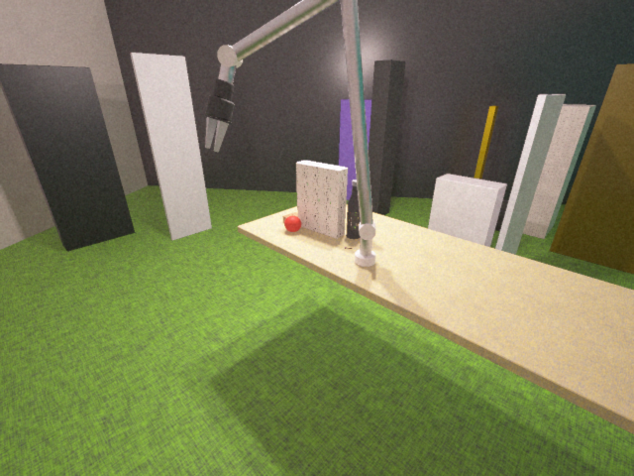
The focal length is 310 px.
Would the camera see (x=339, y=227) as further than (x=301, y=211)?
No

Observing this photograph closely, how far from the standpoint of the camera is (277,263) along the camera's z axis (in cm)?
256.6

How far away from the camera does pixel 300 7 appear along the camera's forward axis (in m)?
0.80

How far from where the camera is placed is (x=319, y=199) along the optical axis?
1.24 m

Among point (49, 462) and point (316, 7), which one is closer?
point (316, 7)

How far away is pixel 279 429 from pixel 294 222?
873 mm

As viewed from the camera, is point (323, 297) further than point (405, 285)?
Yes

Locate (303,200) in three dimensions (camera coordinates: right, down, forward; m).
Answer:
(-0.056, -0.155, 1.300)

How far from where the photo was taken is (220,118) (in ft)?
3.06

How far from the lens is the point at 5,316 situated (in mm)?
1957

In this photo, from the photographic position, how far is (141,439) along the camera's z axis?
4.170ft

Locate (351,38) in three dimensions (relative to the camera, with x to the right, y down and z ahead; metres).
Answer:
(0.087, -0.508, 0.792)

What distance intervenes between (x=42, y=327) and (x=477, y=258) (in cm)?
239.6

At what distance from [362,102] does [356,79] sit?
59mm

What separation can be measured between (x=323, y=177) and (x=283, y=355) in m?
1.01

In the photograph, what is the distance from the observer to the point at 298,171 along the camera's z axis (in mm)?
1261

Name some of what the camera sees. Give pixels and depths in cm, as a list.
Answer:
- box (322, 197): 122.9 cm
- bottle (353, 214): 120.6 cm

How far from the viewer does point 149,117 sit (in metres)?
2.50
